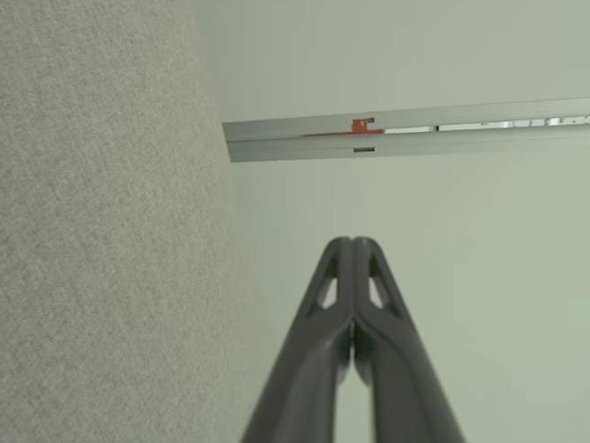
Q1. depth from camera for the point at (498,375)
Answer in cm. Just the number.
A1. 91.9

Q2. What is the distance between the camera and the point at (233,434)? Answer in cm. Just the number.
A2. 39.1

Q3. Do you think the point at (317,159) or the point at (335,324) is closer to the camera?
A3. point at (335,324)

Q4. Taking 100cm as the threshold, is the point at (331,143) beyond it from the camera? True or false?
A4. false

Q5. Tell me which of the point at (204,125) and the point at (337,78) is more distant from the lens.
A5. point at (337,78)

